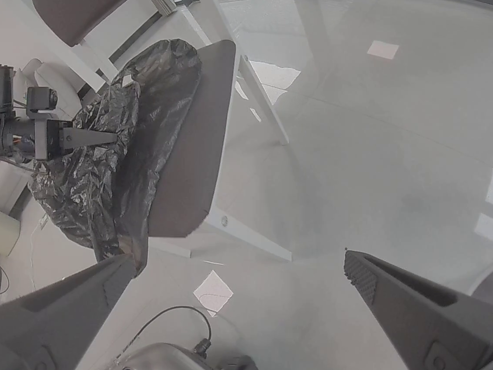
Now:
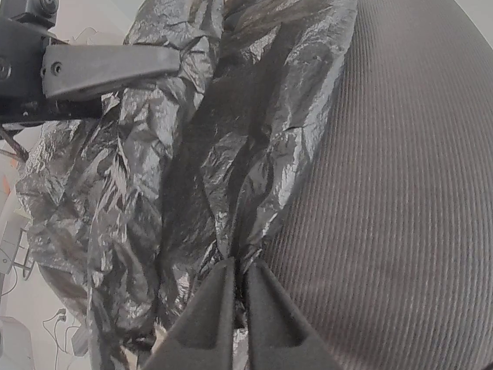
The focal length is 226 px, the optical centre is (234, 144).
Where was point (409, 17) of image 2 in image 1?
[216, 98]
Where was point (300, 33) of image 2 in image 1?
[159, 118]
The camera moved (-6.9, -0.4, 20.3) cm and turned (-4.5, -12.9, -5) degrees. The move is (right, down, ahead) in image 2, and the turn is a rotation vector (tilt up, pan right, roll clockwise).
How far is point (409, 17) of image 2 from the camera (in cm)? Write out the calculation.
In image 1: (216, 98)
Lens distortion: too large to triangulate
Depth by eye ≈ 12.1 cm
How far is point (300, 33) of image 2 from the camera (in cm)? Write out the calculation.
In image 1: (159, 118)
Lens distortion: too large to triangulate
Depth by eye ≈ 12.0 cm
